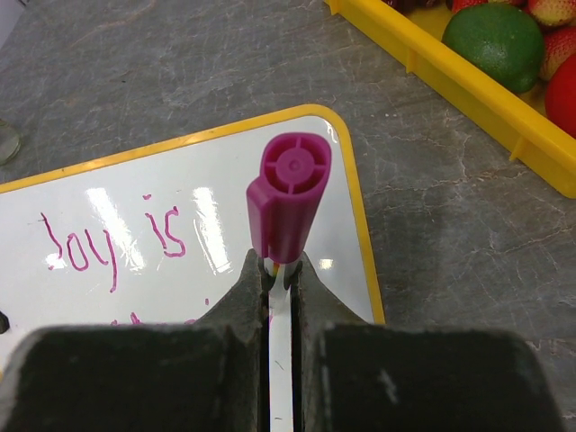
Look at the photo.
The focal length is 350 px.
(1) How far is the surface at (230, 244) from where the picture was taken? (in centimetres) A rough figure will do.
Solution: Roughly 20 centimetres from the viewpoint.
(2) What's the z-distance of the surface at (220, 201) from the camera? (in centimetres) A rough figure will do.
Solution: I'd say 20 centimetres.
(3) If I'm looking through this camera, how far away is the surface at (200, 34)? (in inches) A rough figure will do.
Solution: Around 18 inches.
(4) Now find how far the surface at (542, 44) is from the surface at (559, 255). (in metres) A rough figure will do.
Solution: It comes to 0.15 metres.
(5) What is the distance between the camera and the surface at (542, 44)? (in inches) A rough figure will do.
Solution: I'd estimate 10 inches.
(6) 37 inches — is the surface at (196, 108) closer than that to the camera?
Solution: yes
